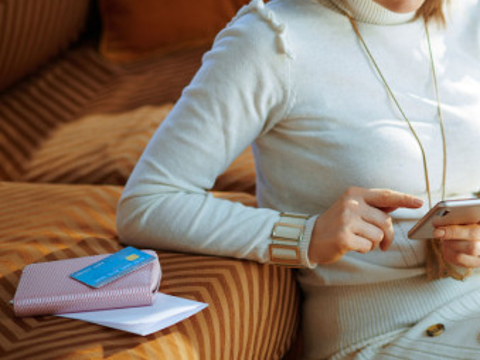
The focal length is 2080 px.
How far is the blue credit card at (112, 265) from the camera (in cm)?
279.4
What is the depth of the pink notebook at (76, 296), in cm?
276.5
